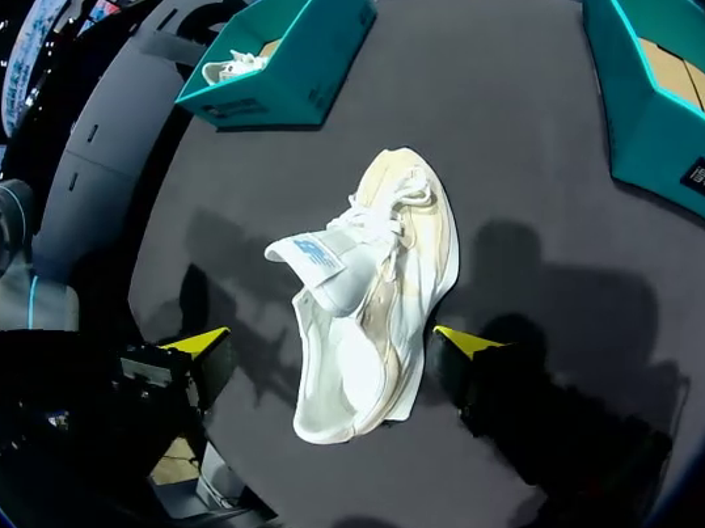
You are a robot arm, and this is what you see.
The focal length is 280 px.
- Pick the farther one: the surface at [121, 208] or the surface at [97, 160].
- The surface at [121, 208].
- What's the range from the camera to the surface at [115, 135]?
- 144.7 centimeters.
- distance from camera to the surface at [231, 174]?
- 49.6 centimeters.
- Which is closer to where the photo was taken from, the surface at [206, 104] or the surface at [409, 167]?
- The surface at [409, 167].
